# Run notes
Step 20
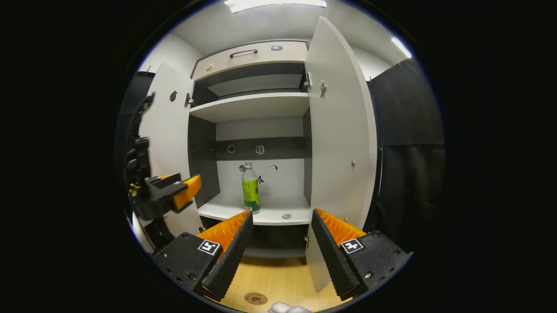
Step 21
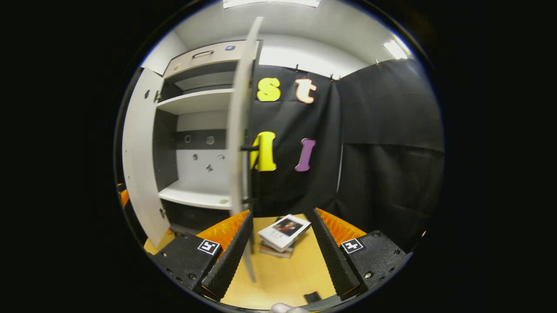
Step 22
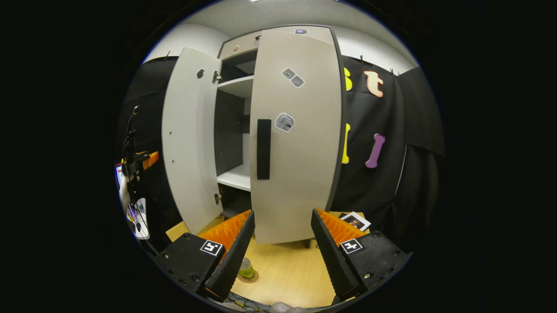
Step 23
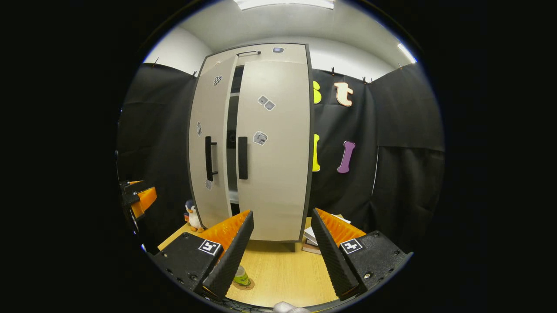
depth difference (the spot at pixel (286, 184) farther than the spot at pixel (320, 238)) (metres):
0.324
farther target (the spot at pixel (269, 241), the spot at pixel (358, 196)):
spot at pixel (358, 196)
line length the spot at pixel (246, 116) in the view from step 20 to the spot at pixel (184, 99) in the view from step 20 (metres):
0.309
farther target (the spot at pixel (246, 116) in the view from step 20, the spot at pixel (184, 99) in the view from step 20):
spot at pixel (246, 116) in the view from step 20
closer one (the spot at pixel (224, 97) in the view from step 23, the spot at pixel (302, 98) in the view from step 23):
spot at pixel (224, 97) in the view from step 23
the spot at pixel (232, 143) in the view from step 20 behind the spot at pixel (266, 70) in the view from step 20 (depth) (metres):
0.249
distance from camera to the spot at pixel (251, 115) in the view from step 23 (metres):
0.375
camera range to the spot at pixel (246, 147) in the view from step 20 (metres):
0.626
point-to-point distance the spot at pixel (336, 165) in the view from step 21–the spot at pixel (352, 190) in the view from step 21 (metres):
0.301
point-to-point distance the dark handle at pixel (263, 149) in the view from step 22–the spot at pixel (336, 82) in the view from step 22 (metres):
0.318
